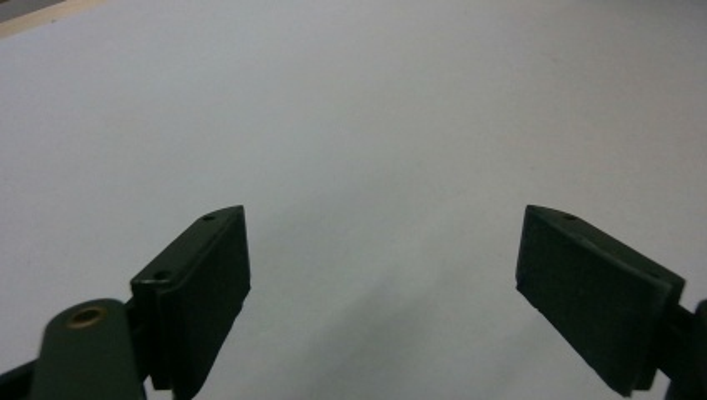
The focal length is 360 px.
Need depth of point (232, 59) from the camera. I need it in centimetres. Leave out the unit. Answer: 26.0
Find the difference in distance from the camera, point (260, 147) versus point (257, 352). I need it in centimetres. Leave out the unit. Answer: 6.6
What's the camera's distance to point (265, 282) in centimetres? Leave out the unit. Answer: 15.6
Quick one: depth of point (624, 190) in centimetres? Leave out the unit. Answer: 17.1
